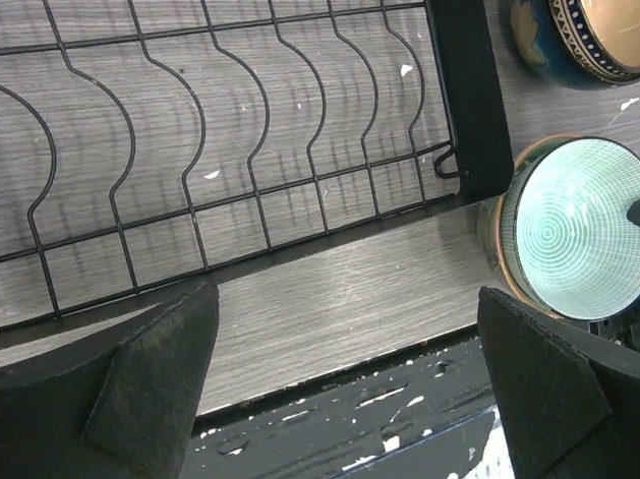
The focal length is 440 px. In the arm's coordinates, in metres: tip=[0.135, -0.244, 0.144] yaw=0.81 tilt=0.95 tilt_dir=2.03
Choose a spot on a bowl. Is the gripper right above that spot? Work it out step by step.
Bowl: at (580, 256)
Where the gripper would land: (256, 275)
Offset right in the picture ≈ 0.200 m
Offset up in the picture ≈ 0.011 m
Picture right, in the arm's axes = (cos(yaw), sin(yaw)) = (cos(0.81), sin(0.81)) = (0.689, 0.724)
Picture up, in the arm's axes = (-sin(yaw), cos(yaw)) = (-0.724, 0.689)
Move = offset right × picture right + offset up × picture up = 0.200 × (0.689, 0.724) + 0.011 × (-0.724, 0.689) = (0.130, 0.152) m
Target = tip + move = (0.135, -0.244) + (0.130, 0.152) = (0.265, -0.092) m
Length of the move = √(0.130² + 0.152²) = 0.200 m
Lined up (within 0.02 m)? 0.200 ≥ 0.02, so no
